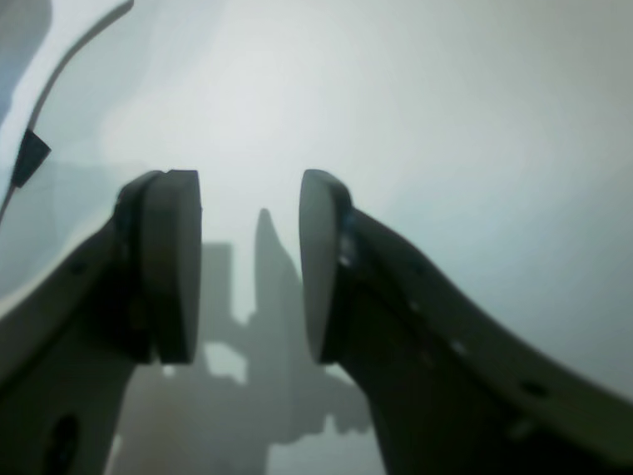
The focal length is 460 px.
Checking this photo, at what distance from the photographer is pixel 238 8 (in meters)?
0.167

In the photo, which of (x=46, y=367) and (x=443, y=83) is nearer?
(x=46, y=367)

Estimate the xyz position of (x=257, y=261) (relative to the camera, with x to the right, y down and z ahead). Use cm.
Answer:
(-2.5, 1.0, 18.4)

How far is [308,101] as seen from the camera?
0.178 metres

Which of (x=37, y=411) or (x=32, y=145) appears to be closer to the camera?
(x=37, y=411)

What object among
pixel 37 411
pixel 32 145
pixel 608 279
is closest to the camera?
pixel 37 411

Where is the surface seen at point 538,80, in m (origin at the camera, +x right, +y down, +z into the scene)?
(0.091, -0.065, 0.196)

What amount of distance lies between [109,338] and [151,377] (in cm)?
11.4

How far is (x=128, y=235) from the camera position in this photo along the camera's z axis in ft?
0.272

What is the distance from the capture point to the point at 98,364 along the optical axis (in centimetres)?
7.7

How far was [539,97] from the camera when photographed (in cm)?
19.7

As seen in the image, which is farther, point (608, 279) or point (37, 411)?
point (608, 279)

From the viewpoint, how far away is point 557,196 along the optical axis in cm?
20.6

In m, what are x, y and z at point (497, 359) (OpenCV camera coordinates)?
(0.023, 0.016, 0.061)

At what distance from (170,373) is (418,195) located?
126mm

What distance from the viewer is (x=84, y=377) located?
0.071 meters

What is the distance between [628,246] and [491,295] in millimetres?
67

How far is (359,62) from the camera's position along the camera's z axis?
180mm

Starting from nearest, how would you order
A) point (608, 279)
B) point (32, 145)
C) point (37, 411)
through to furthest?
point (37, 411), point (32, 145), point (608, 279)

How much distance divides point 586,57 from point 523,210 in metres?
0.068

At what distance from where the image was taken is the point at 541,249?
0.208 metres

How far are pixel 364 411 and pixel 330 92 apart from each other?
0.136 m
